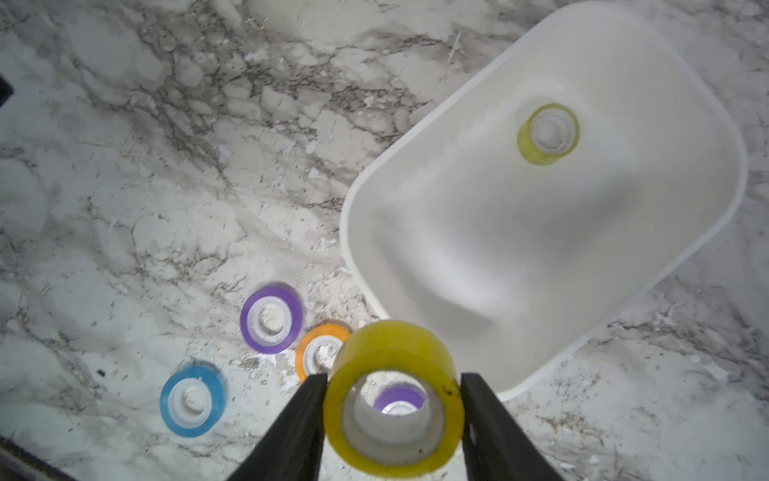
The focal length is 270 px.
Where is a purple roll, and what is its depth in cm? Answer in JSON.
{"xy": [278, 296], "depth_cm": 23.3}
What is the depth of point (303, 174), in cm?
24.2
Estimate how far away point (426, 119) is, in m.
0.174
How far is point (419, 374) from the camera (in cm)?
8.1
